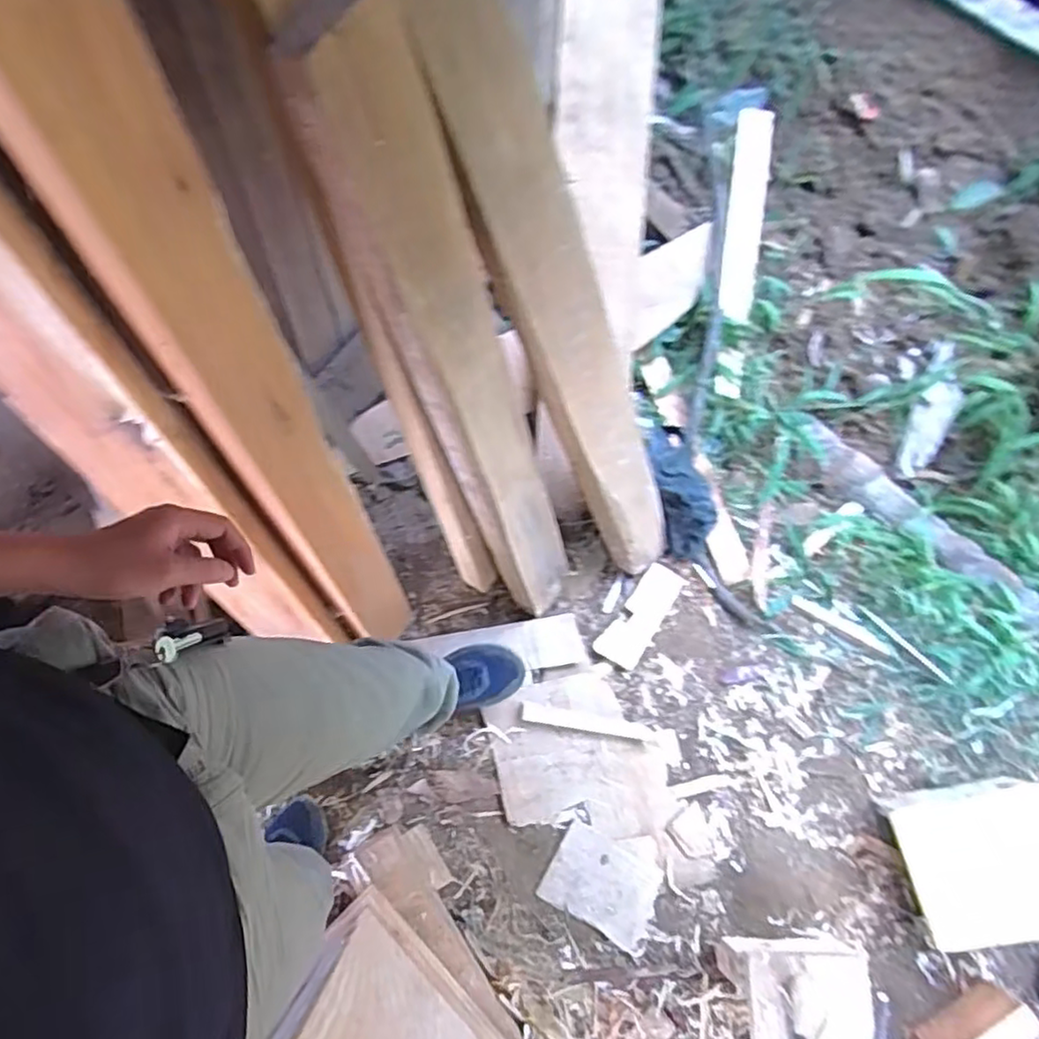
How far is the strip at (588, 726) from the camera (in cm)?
134.4
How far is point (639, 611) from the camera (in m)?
1.391
